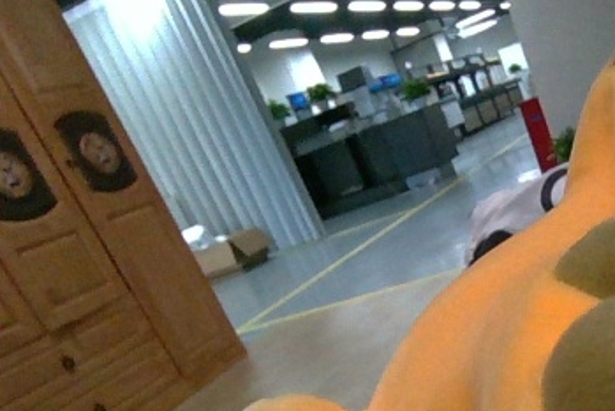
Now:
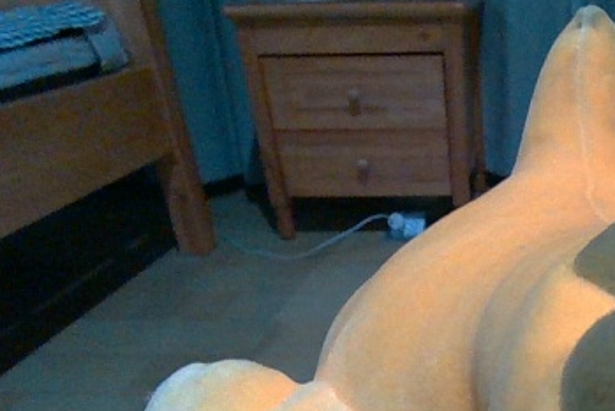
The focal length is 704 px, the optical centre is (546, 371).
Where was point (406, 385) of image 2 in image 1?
moved
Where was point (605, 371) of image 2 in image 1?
moved
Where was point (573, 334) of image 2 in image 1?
moved
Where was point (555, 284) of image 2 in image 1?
moved
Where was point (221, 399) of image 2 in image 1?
moved
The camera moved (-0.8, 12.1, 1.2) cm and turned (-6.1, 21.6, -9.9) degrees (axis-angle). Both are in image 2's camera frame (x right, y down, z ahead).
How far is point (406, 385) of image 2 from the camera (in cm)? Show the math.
Same point in image 1: it moved, so can't triangulate
Estimated depth ≈ 12.0 cm
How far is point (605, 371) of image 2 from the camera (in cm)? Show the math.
Same point in image 1: it moved, so can't triangulate
Estimated depth ≈ 6.4 cm
